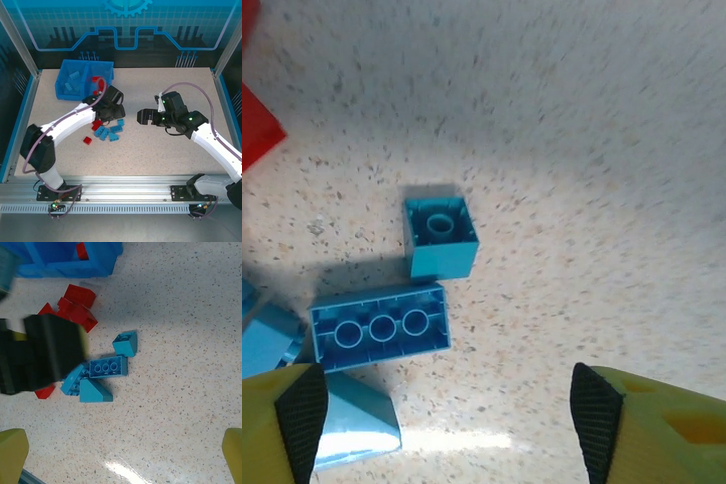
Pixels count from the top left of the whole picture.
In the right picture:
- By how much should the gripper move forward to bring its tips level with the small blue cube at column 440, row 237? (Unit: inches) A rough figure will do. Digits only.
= 4
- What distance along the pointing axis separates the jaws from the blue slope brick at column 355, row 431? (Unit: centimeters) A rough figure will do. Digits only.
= 5
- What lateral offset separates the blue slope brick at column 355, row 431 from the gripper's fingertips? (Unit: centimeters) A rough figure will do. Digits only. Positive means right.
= -4
